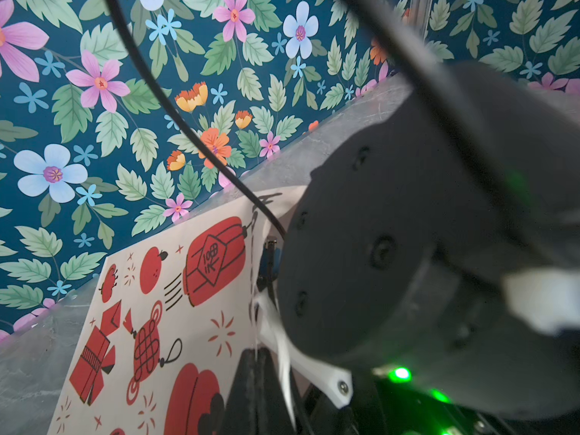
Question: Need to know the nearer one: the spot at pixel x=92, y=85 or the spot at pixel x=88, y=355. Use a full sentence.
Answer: The nearer to the camera, of the spot at pixel x=92, y=85 and the spot at pixel x=88, y=355, is the spot at pixel x=88, y=355.

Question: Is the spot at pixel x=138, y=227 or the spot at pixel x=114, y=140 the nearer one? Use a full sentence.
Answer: Of the spot at pixel x=138, y=227 and the spot at pixel x=114, y=140, the lower depth value goes to the spot at pixel x=114, y=140.

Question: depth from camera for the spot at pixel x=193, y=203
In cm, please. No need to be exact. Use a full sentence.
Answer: Seen from the camera, the spot at pixel x=193, y=203 lies at a depth of 53 centimeters.

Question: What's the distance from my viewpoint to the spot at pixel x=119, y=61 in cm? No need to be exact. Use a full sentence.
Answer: The camera depth at the spot at pixel x=119, y=61 is 35 centimeters.

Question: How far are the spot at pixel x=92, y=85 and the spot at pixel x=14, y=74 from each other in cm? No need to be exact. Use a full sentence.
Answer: The estimated distance from the spot at pixel x=14, y=74 to the spot at pixel x=92, y=85 is 8 centimeters.

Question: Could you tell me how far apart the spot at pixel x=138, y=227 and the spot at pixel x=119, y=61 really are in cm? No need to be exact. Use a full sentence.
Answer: Going straight from the spot at pixel x=138, y=227 to the spot at pixel x=119, y=61 covers 27 centimeters.

